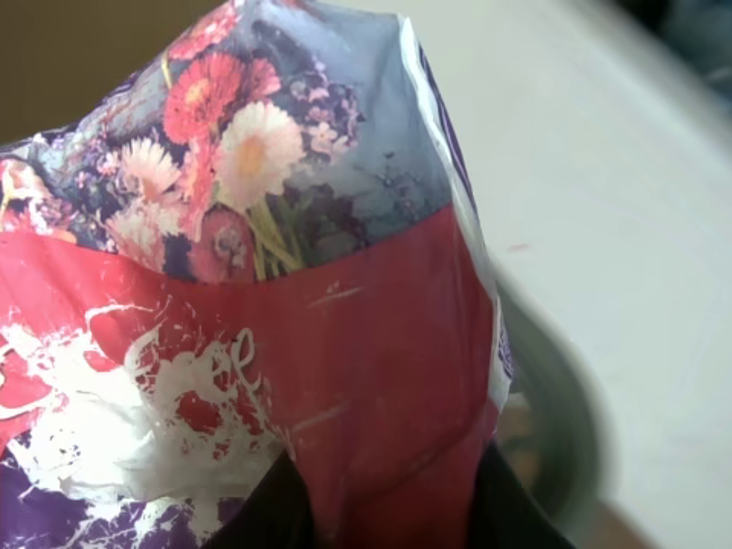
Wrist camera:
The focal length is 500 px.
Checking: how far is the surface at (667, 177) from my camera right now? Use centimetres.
41.4cm

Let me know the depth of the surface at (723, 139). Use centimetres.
41.6cm

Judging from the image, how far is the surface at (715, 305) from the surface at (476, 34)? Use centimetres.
33.0cm

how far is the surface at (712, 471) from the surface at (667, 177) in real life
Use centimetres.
32.3cm

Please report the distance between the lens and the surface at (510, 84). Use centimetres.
45.9cm

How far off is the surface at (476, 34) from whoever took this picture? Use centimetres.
45.7cm

